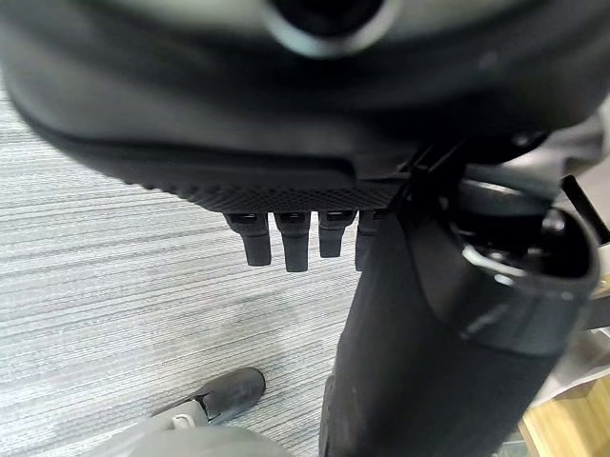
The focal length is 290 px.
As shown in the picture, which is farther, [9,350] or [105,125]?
[9,350]

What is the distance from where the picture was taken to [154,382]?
1.457ft

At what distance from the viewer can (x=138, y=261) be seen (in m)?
0.493

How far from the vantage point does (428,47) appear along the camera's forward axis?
0.040 metres

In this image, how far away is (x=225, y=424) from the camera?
45.4cm

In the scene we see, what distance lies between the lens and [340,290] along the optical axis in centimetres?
58.2

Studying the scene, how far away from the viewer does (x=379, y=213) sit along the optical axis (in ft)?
0.330

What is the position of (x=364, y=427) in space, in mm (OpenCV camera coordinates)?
(12, 47, 74)

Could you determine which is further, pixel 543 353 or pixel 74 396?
pixel 74 396

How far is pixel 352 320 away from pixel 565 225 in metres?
0.053

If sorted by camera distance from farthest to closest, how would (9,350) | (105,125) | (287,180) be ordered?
(9,350)
(287,180)
(105,125)

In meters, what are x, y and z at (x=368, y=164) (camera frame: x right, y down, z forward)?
(0.010, -0.016, 0.059)

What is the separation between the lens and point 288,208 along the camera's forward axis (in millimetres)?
96

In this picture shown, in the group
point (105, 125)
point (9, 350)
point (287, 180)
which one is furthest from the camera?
point (9, 350)

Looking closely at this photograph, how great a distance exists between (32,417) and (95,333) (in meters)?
0.126

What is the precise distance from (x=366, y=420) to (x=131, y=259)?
0.534 metres

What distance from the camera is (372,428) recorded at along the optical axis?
0.072m

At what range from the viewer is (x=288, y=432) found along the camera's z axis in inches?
18.78

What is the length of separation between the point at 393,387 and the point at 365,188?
4.8 centimetres

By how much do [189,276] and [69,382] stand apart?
0.706ft

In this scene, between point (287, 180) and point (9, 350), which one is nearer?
point (287, 180)

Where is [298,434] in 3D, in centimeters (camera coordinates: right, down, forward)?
(-3.2, 32.0, 48.0)

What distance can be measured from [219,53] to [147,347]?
0.524 m
